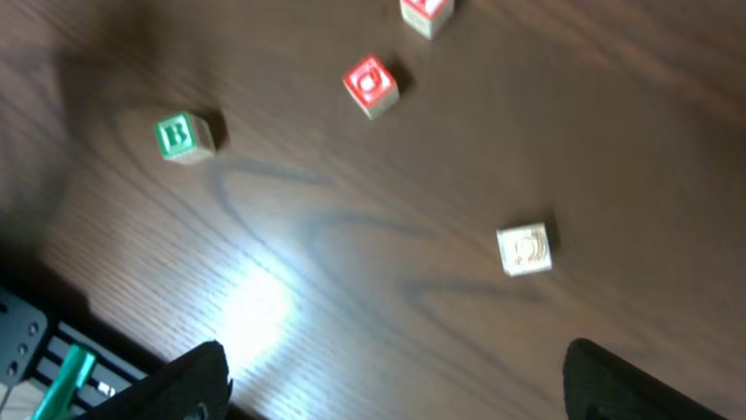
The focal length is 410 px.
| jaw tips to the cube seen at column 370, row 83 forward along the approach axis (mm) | 242 |
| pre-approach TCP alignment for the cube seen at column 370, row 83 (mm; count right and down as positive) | -16, -41 |
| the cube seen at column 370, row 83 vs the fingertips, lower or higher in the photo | higher |
